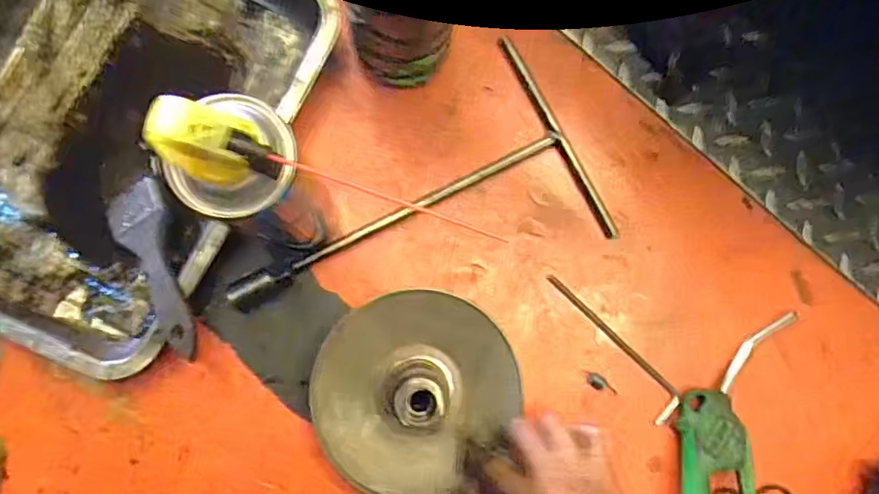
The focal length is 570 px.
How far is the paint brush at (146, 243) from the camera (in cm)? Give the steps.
Edges: (144, 175), (188, 359)
Actual span parallel to the image plane ~ 14.1 cm
Span in the image = sqrt((188 - 144)**2 + (359 - 175)**2) = 189 px
Depth = focal length * actual span / span in the image = 570 * 14.1 / 189 = 42.5 cm
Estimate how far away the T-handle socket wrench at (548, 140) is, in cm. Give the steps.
Edges: (232, 307), (517, 49)
Actual span parallel to the image plane ~ 31.5 cm
Span in the image = sqrt((517 - 232)**2 + (307 - 49)**2) = 384 px
Depth = focal length * actual span / span in the image = 570 * 31.5 / 384 = 46.8 cm
